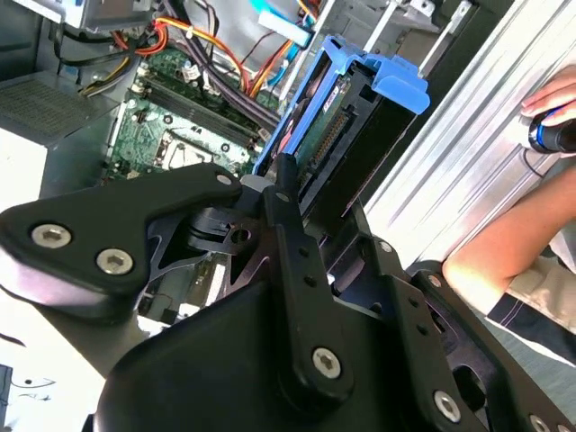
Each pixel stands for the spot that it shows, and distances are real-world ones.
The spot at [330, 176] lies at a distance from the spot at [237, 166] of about 33 centimetres.
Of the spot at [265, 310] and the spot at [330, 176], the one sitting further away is the spot at [330, 176].
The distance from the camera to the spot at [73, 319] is 6 centimetres.
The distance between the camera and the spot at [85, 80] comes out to 41 centimetres.
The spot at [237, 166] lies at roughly 45 centimetres from the camera.
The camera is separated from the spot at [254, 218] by 12 centimetres.
